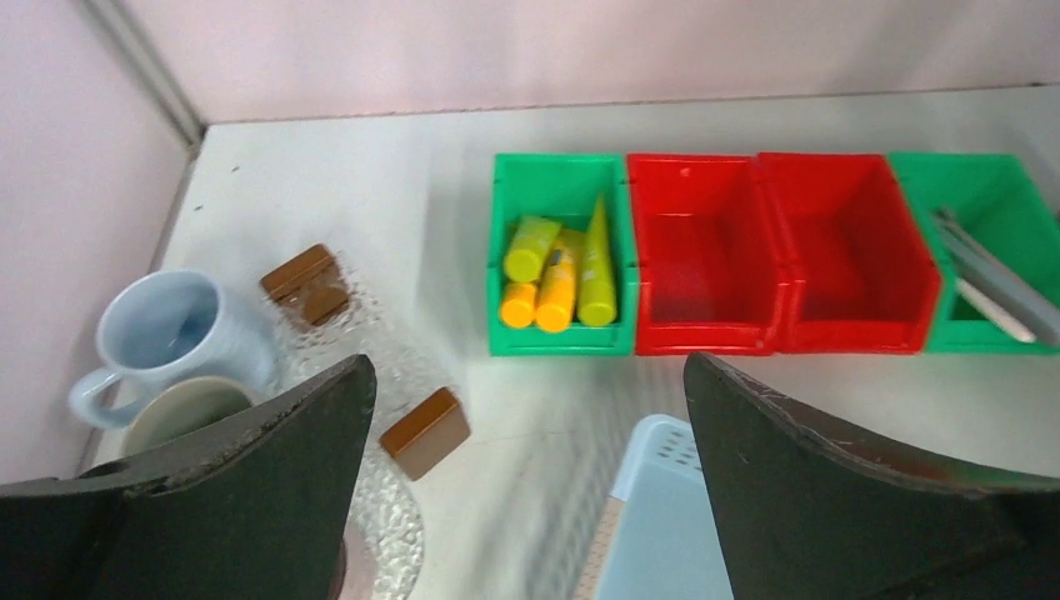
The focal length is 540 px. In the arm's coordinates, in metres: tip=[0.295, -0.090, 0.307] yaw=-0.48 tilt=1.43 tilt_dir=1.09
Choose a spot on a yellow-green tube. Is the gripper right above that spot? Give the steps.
Yellow-green tube: at (598, 311)
Where the gripper would land: (535, 538)
Offset right in the picture ≈ 0.050 m
Offset up in the picture ≈ 0.158 m
Picture right, in the arm's axes = (cos(yaw), sin(yaw)) = (cos(-0.48), sin(-0.48)) = (0.887, -0.462)
Picture up, in the arm's axes = (-sin(yaw), cos(yaw)) = (0.462, 0.887)
Move = offset right * picture right + offset up * picture up = 0.050 * (0.887, -0.462) + 0.158 * (0.462, 0.887) = (0.117, 0.117) m
Target = tip + move = (0.295, -0.090) + (0.117, 0.117) = (0.412, 0.027) m
Distance to move = sqrt(0.117^2 + 0.117^2) = 0.165 m
Lined up (within 0.02 m)? 0.165 >= 0.02, so no
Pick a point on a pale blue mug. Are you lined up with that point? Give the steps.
Pale blue mug: at (181, 331)
Where the gripper would land: (535, 538)
Offset right in the picture ≈ -0.312 m
Offset up in the picture ≈ 0.164 m
Picture right, in the arm's axes = (cos(yaw), sin(yaw)) = (cos(-0.48), sin(-0.48)) = (0.887, -0.462)
Picture up, in the arm's axes = (-sin(yaw), cos(yaw)) = (0.462, 0.887)
Move = offset right * picture right + offset up * picture up = -0.312 * (0.887, -0.462) + 0.164 * (0.462, 0.887) = (-0.201, 0.290) m
Target = tip + move = (0.295, -0.090) + (-0.201, 0.290) = (0.094, 0.200) m
Distance to move = sqrt((-0.201)^2 + 0.290^2) = 0.353 m
Lined up (within 0.02 m)? 0.353 >= 0.02, so no
